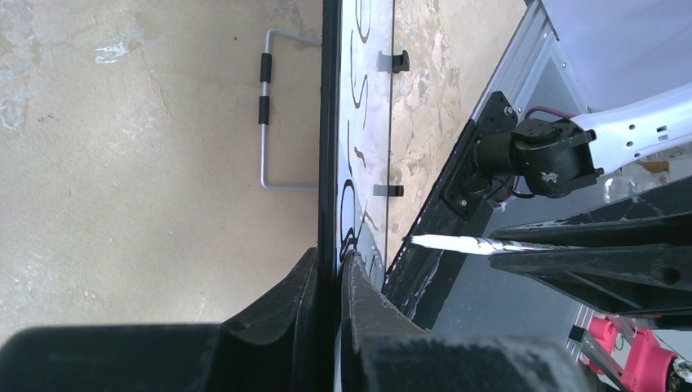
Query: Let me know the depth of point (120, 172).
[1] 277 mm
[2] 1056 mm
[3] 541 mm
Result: 1
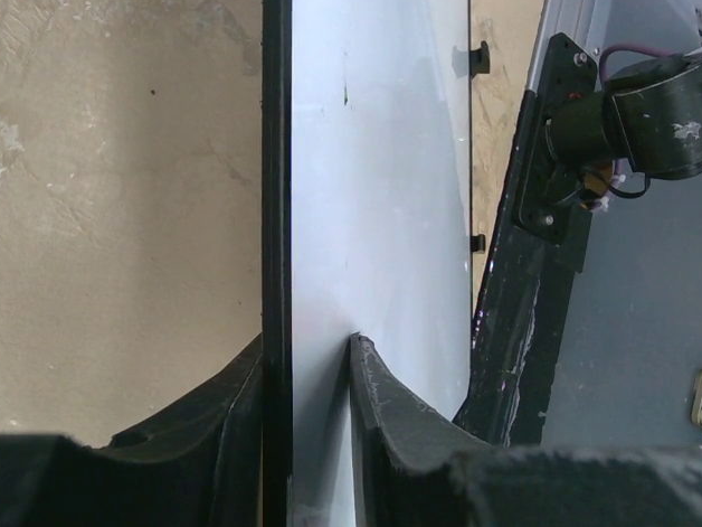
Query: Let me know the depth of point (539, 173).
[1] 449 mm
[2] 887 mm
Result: 1
